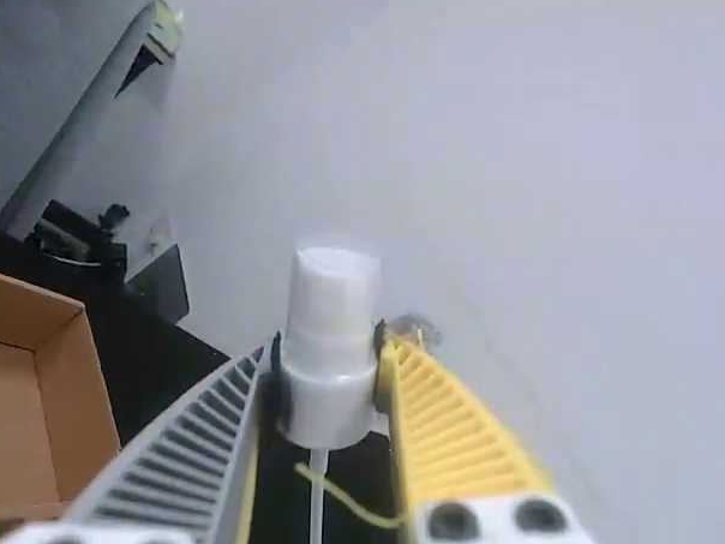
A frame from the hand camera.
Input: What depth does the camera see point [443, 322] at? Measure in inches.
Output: 34.7 in
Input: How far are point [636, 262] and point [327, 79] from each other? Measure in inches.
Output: 30.8 in
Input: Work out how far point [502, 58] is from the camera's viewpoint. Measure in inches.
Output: 38.4 in
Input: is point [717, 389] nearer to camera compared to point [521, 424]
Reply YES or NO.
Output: YES
